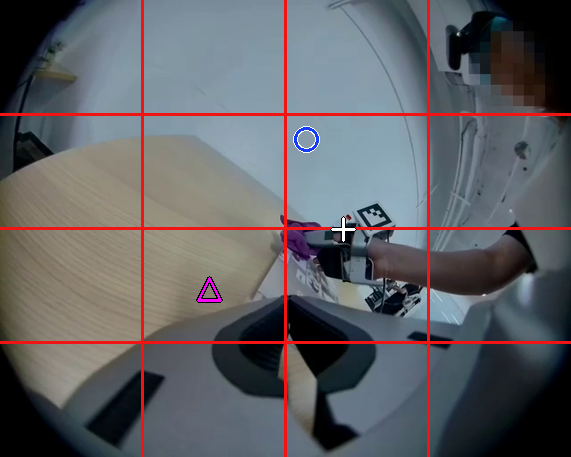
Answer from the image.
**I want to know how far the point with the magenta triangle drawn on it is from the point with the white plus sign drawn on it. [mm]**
About 246 mm.

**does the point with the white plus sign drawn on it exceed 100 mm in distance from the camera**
yep

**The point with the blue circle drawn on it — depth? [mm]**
Estimated at 796 mm.

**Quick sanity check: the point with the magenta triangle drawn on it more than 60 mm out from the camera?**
yep

